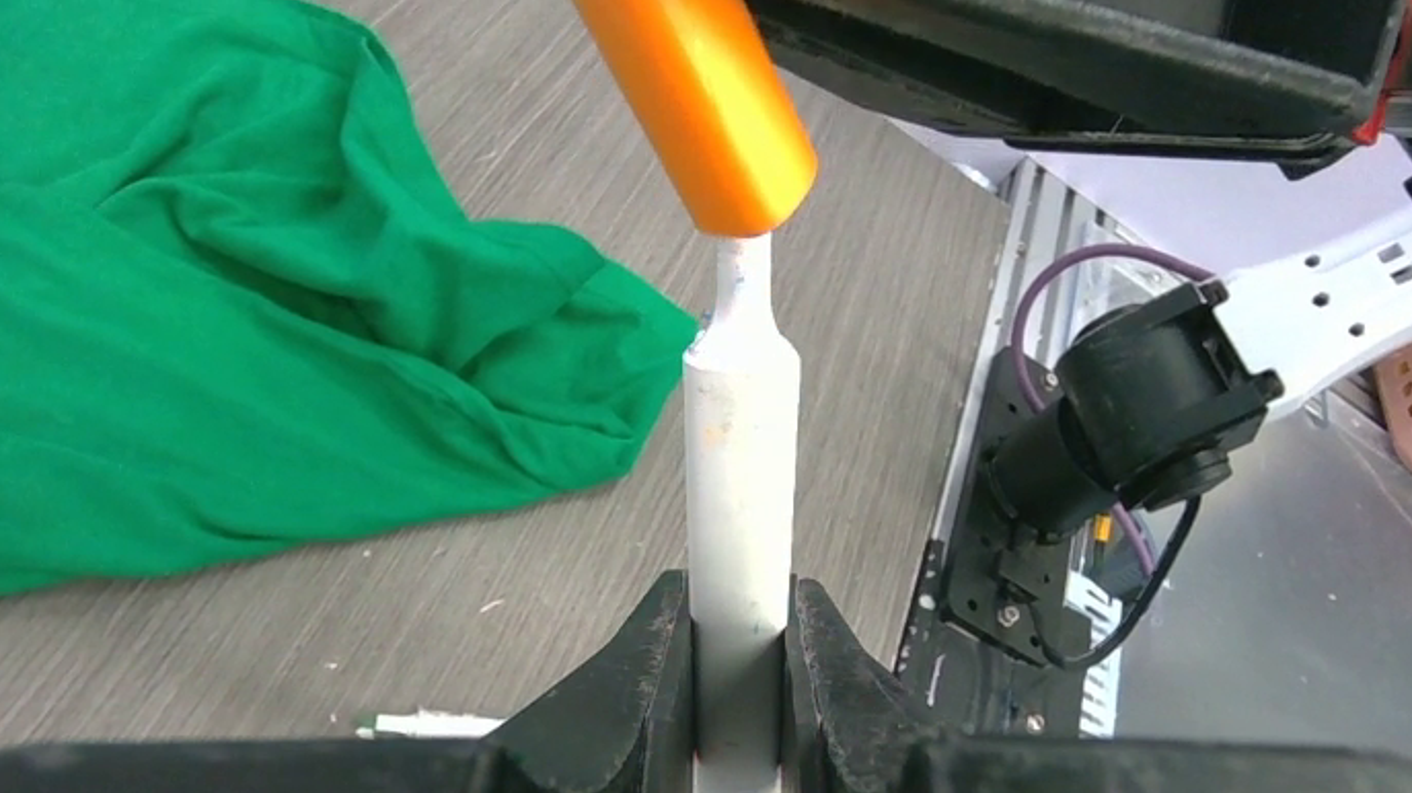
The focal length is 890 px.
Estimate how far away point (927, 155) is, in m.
0.619
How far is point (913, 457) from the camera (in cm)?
48.4
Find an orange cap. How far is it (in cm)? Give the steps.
Pixel: (681, 42)
Opposite edges: (645, 128), (769, 60)
Size in pixels = √((769 - 645)² + (128 - 60)²) = 141 px
Actual size ≈ 1.1 cm
Distance = focal length · actual size / size in pixels = 890 · 1.1 / 141 = 6.9 cm
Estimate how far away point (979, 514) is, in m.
0.473
